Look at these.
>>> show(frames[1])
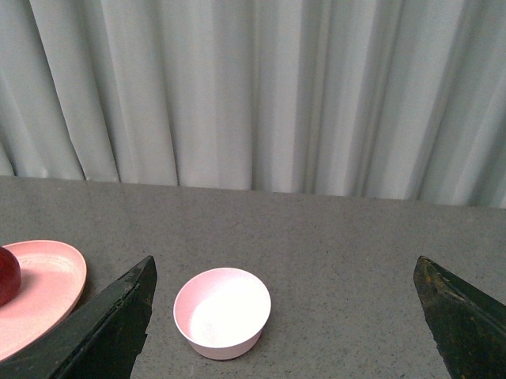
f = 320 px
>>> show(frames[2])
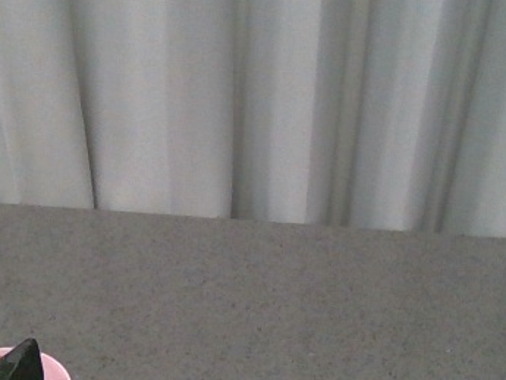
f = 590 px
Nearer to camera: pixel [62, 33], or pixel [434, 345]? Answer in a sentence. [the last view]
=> Pixel [434, 345] is closest.
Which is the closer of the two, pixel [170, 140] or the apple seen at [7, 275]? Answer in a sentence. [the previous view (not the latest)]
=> The apple seen at [7, 275] is in front.
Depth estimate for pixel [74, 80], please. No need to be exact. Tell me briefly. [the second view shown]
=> 66 centimetres.
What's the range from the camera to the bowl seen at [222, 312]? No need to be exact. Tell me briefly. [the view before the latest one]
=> Somewhere near 44 centimetres.
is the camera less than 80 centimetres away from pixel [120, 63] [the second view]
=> Yes
